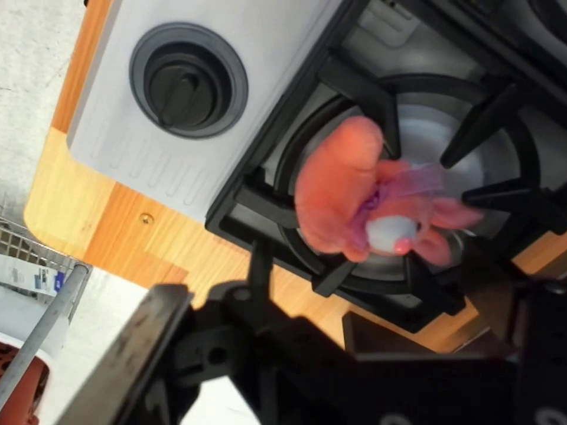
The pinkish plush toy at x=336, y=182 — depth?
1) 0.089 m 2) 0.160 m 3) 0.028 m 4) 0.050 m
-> 2
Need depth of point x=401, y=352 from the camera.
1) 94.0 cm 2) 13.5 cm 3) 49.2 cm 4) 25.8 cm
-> 4
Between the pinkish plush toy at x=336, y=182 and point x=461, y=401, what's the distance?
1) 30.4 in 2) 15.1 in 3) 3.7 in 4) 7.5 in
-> 3
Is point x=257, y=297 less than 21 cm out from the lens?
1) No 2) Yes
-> 2
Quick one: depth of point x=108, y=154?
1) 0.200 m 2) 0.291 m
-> 1
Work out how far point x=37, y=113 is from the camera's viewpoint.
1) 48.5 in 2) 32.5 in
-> 2
